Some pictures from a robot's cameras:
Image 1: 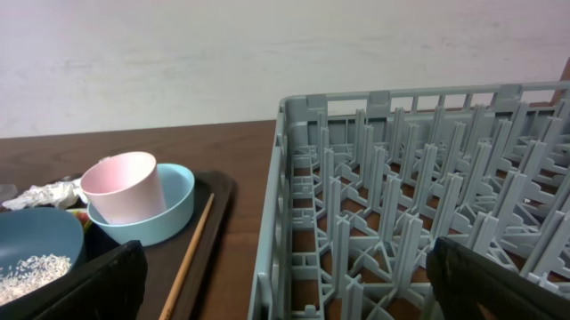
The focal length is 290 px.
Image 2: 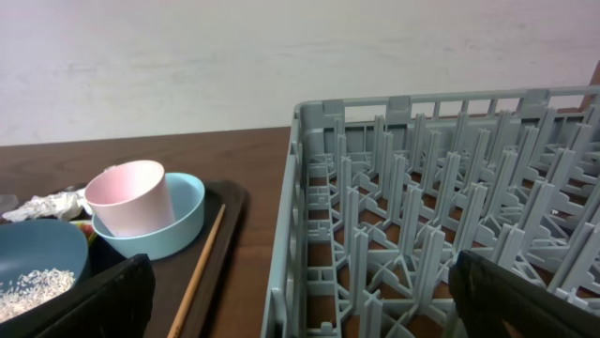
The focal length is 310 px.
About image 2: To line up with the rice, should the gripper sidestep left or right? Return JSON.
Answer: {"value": "left"}
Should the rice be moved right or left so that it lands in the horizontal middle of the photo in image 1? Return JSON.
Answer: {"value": "right"}
